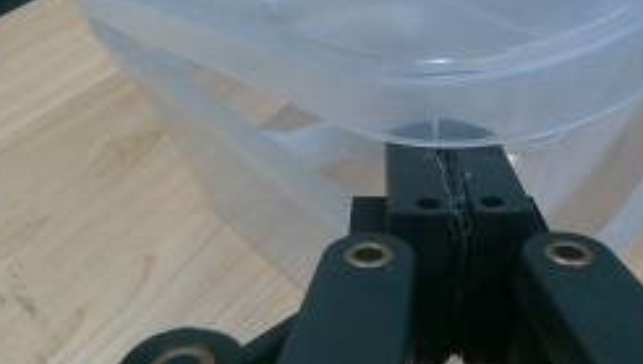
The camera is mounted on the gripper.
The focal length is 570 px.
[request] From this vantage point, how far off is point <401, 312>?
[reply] Roughly 6.5 cm.
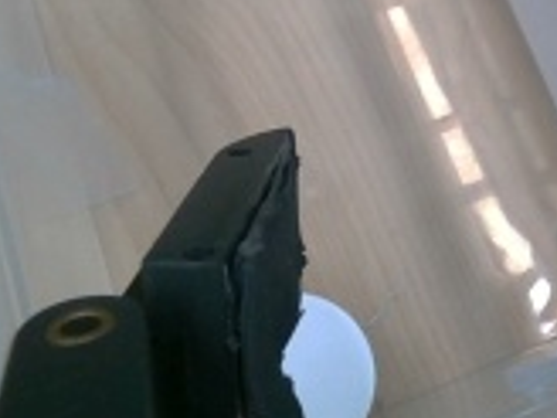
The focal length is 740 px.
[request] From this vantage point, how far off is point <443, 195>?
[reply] Roughly 24.6 cm.
